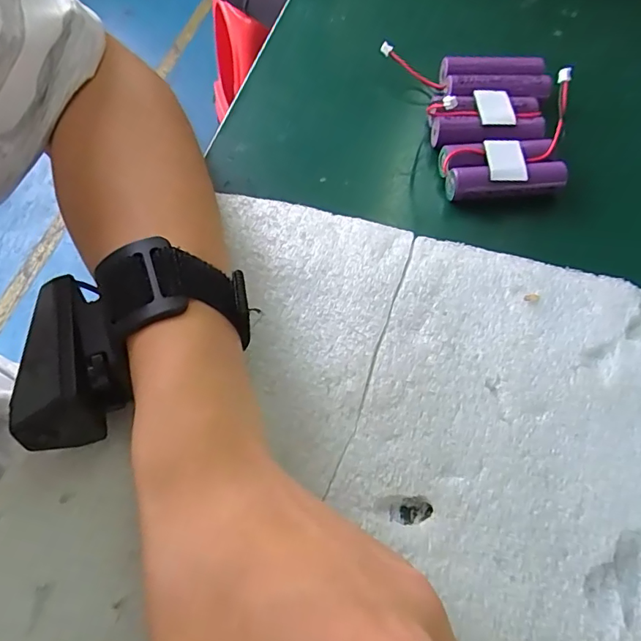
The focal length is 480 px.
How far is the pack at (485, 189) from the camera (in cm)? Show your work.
Edge pixels: (445, 177), (566, 166)
Real size ≈ 7.2 cm
Size in pixels = √((566 - 445)² + (177 - 166)²) = 121 px
Depth = focal length × real size / size in pixels = 480 × 7.2 / 121 = 28.6 cm
